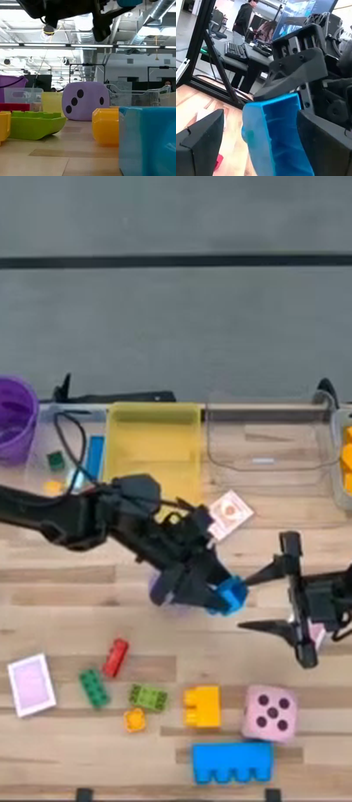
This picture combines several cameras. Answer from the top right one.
[request] How far forward is the blue brick seen at (272, 132), measured from the fingertips along where the gripper points?
[reply] around 0.7 inches
[request] does the gripper need to shift right to line up with the blue brick seen at (272, 132)
[reply] yes
